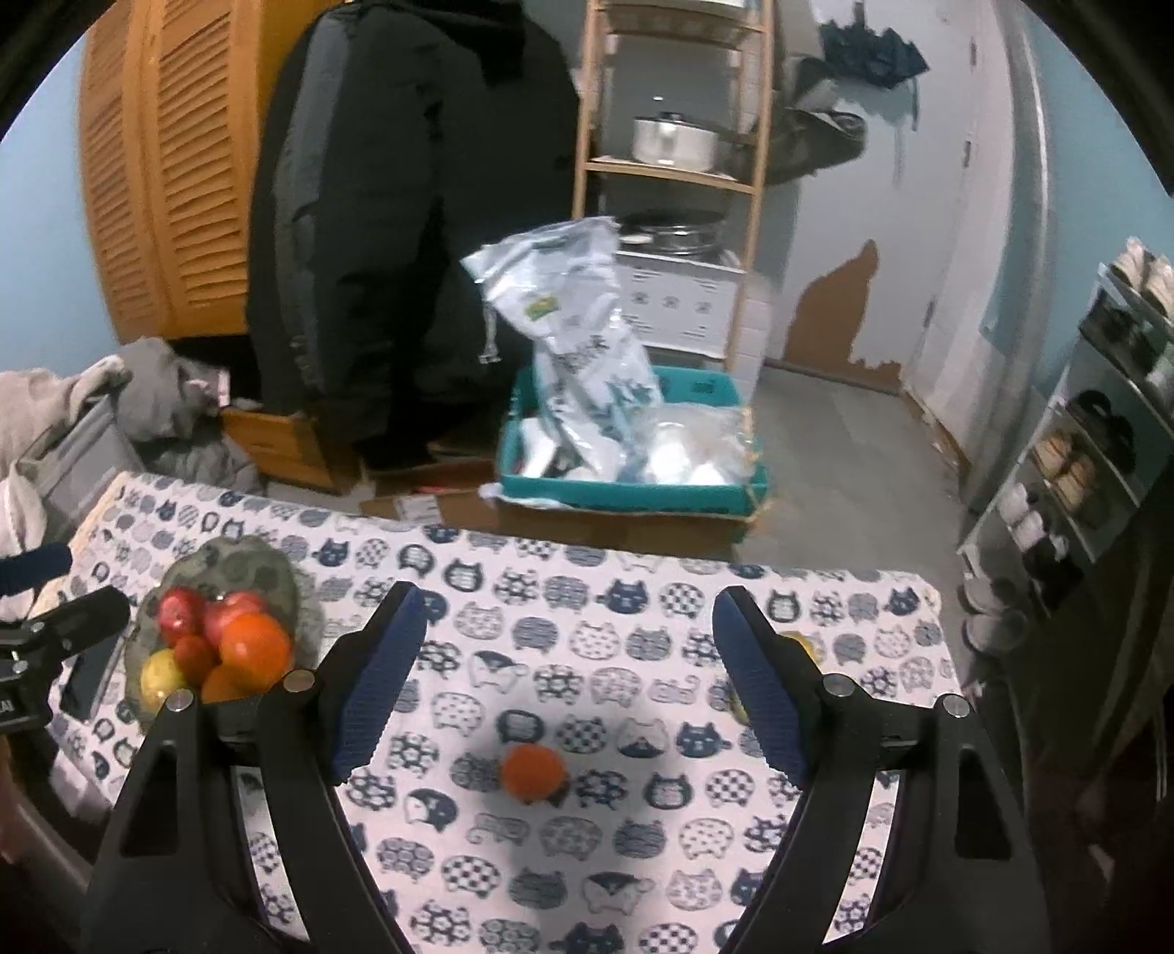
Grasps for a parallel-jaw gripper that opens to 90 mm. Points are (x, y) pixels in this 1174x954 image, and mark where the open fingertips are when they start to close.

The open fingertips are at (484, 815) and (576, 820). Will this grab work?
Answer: No

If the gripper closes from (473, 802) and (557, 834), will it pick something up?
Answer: No

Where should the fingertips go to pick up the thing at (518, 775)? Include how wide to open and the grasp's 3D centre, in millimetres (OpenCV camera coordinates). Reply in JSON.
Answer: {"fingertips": [[486, 773], [576, 778]], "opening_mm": 67, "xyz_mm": [-26, 224, 282]}

